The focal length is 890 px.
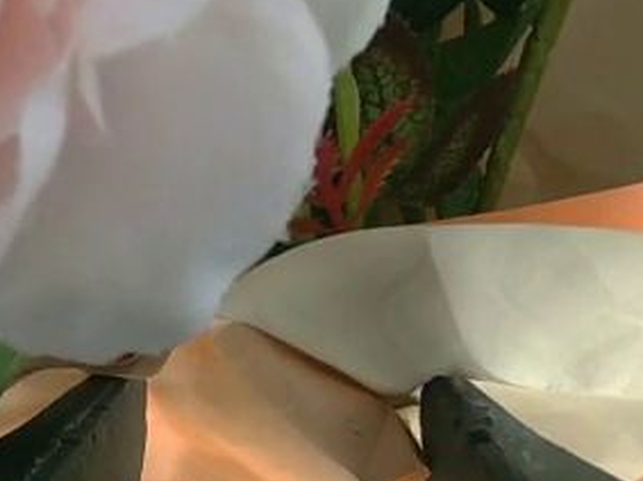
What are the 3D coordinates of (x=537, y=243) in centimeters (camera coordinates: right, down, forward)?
(2.8, 0.1, 11.6)

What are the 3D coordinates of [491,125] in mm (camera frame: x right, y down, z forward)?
(26, -18, 139)

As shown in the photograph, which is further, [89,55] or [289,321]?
[289,321]

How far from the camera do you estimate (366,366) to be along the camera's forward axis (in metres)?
0.128

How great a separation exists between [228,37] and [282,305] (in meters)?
0.070

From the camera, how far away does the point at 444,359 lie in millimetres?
128

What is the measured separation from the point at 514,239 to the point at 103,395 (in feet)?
0.193

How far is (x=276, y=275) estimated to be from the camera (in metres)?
0.119

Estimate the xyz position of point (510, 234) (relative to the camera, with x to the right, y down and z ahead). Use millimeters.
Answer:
(24, -1, 115)

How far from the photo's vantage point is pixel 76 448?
101 mm

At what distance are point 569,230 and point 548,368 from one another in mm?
25

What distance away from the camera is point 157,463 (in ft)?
0.481

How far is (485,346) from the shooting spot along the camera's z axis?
126 millimetres

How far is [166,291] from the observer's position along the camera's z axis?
0.060m

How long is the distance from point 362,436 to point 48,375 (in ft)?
0.154

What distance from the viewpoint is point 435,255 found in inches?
4.59

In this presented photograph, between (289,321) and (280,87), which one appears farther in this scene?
(289,321)

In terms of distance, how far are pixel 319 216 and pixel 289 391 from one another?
0.026m

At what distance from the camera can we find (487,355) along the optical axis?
0.127m
